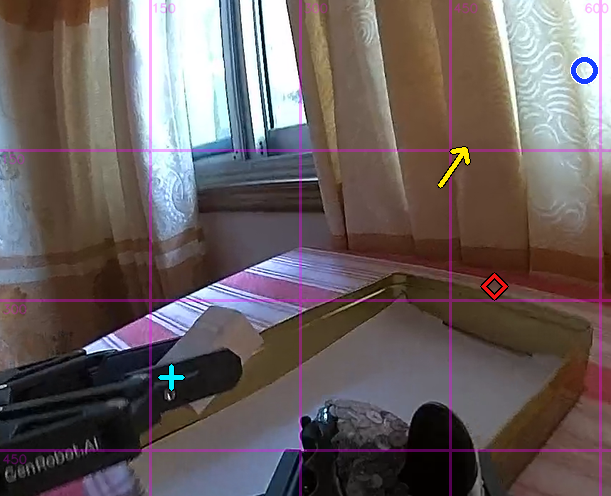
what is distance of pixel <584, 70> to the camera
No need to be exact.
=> ~15 inches.
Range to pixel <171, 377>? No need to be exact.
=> ~6 inches.
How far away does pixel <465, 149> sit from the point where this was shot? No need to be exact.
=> ~19 inches.
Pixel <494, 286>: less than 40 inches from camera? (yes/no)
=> Yes.
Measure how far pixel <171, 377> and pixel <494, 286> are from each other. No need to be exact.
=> ~16 inches.
